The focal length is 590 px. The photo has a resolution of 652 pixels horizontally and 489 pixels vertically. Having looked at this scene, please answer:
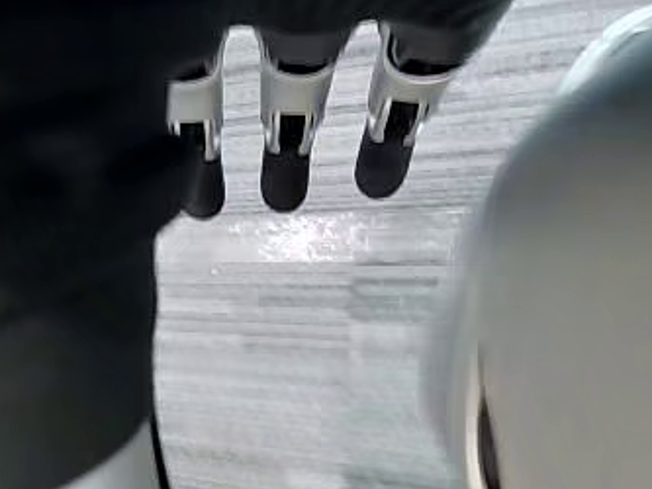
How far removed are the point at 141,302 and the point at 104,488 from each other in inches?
0.78

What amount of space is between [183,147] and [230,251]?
0.586 meters

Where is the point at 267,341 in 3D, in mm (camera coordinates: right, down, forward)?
(-61, 101, 610)

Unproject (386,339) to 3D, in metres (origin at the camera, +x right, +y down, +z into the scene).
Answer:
(0.056, 0.091, 0.579)

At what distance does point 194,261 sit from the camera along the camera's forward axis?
652mm

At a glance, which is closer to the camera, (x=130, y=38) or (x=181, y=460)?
(x=130, y=38)

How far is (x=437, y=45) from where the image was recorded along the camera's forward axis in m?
0.128

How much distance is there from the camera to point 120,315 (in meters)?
0.060

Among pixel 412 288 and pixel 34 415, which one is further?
pixel 412 288

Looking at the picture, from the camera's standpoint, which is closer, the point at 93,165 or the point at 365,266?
the point at 93,165

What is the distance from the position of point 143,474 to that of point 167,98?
0.043 m

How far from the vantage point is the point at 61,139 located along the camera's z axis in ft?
0.165

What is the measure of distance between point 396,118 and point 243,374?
1.477 feet

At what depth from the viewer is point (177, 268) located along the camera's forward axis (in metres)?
0.657

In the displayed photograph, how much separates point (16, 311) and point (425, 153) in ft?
1.906

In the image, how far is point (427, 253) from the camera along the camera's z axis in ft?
1.924

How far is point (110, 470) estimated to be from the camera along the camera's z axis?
2.35 inches

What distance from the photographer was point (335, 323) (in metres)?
0.595

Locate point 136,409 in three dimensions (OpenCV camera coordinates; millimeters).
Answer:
(-21, 19, 64)

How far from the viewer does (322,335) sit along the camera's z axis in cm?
59.6

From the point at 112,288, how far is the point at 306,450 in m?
0.552
